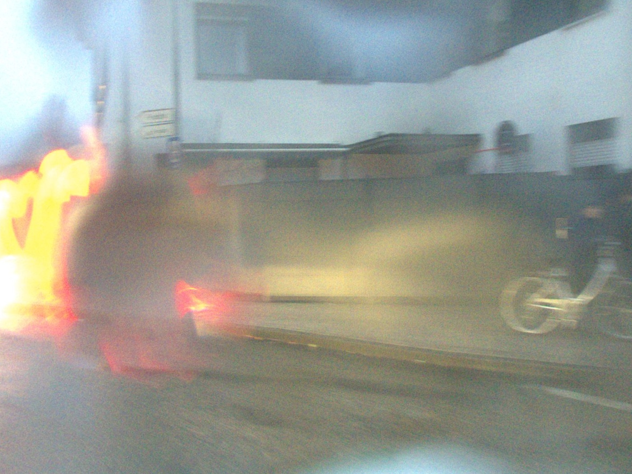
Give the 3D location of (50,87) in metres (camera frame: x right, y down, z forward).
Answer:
(-12.50, -6.67, 34.15)

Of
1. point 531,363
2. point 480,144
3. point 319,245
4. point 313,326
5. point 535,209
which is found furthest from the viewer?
point 480,144

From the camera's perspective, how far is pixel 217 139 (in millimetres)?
17229

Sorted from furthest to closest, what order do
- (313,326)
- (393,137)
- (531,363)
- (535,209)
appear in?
(393,137) → (535,209) → (313,326) → (531,363)

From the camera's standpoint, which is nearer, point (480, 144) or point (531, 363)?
point (531, 363)

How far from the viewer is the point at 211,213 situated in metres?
13.8

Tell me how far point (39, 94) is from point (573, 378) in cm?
3209

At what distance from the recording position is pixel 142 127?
1433 centimetres

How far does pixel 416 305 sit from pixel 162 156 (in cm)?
795

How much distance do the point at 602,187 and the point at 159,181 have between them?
985cm

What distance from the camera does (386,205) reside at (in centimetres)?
1194

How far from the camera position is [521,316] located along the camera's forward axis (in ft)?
30.0

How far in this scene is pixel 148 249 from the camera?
51.4 feet

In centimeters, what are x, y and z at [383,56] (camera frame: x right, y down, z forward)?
(173, -438, 1854)

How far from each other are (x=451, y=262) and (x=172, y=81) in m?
8.56

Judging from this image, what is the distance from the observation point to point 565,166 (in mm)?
13516

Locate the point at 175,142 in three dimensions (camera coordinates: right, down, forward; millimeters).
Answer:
(-2665, -1698, 13847)

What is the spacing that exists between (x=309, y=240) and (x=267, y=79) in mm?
6521

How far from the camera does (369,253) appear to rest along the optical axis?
12050mm

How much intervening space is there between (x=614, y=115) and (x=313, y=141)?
25.2 ft

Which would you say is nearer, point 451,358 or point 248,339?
point 451,358

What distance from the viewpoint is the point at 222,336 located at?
10.2 meters

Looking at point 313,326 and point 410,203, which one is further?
point 410,203
